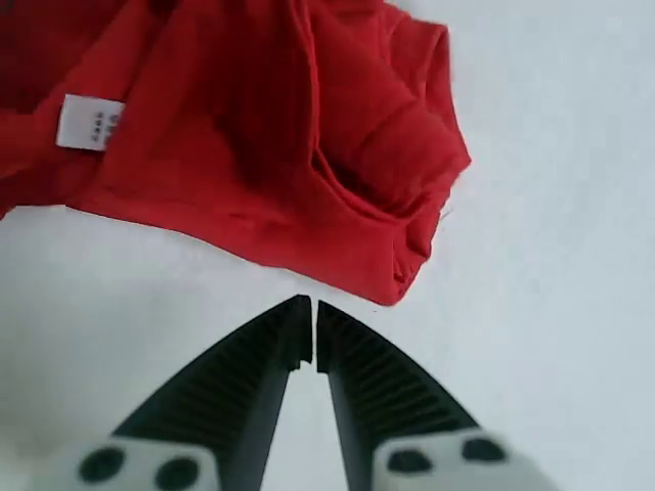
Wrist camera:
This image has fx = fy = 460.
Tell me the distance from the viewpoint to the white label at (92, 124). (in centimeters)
Roughly 15.3 cm.
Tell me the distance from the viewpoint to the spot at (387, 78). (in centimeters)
Roughly 14.9 cm.
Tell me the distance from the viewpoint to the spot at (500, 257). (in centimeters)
Roughly 19.8 cm.
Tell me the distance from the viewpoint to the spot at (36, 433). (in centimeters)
Roughly 21.3 cm.
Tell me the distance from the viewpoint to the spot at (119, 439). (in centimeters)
Roughly 7.7 cm.
